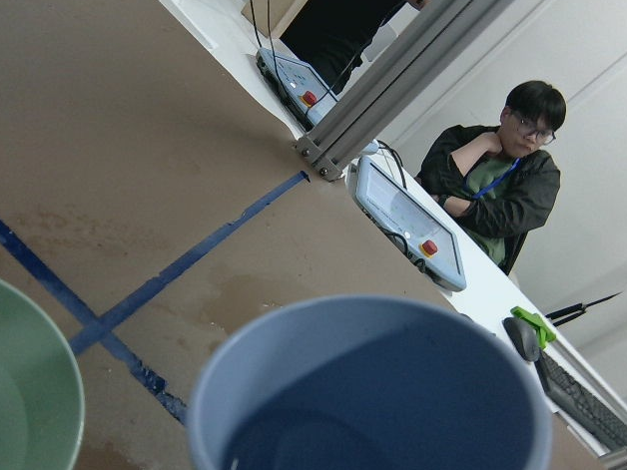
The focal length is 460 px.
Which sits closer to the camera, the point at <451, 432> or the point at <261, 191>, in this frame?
The point at <451, 432>
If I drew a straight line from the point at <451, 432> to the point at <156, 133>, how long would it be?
Around 35.2 centimeters
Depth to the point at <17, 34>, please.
Around 36.4 centimeters
